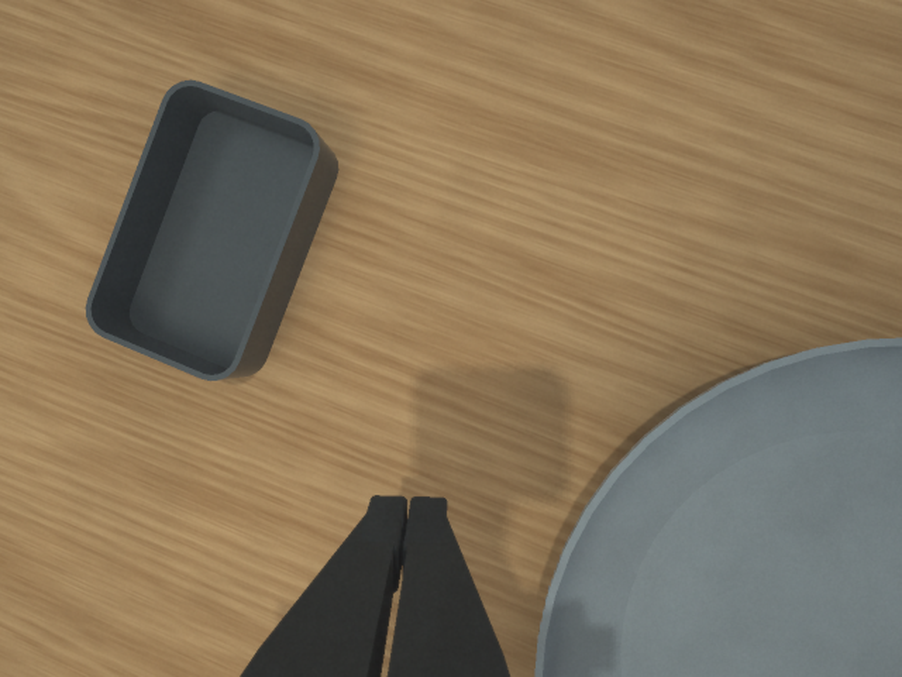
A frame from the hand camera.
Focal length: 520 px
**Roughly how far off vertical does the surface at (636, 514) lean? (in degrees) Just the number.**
68

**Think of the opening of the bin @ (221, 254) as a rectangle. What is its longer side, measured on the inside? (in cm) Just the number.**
9.8

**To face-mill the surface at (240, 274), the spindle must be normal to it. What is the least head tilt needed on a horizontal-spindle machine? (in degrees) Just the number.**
90

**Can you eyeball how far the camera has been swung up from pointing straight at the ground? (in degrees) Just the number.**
5

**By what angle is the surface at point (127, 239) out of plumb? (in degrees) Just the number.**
0

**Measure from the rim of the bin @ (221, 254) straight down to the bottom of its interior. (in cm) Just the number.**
2.1

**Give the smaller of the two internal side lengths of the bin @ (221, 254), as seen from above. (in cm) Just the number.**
6.0

